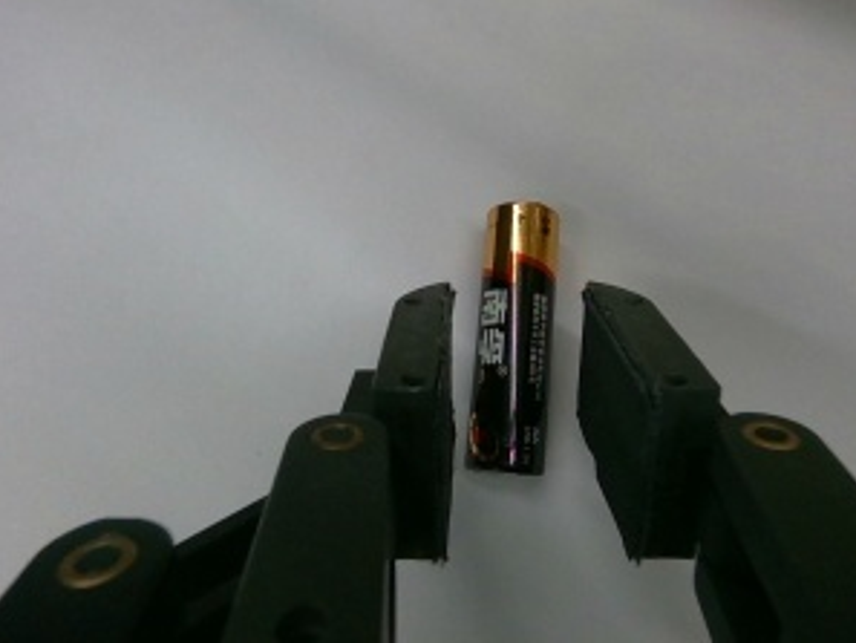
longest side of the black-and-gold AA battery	0.05 m
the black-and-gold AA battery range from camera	0.11 m
